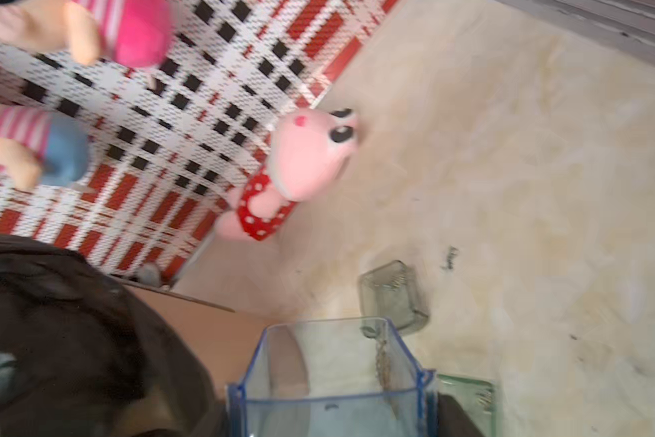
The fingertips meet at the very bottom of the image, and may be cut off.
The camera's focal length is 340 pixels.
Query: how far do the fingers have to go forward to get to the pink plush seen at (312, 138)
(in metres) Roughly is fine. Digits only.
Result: 0.31
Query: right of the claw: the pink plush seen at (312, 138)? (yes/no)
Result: No.
